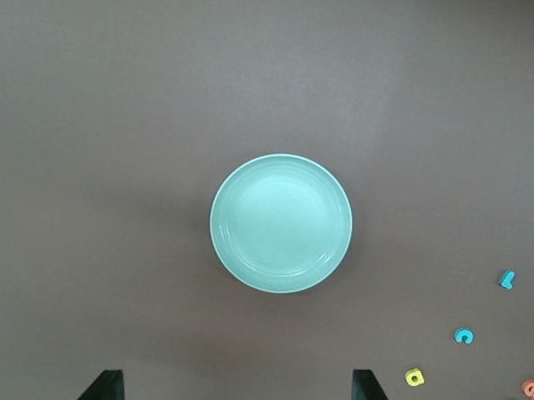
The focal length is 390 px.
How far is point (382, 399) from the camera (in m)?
0.13
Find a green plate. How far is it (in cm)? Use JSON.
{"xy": [280, 223], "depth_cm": 55.5}
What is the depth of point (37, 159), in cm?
55.3
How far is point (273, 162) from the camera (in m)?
0.53
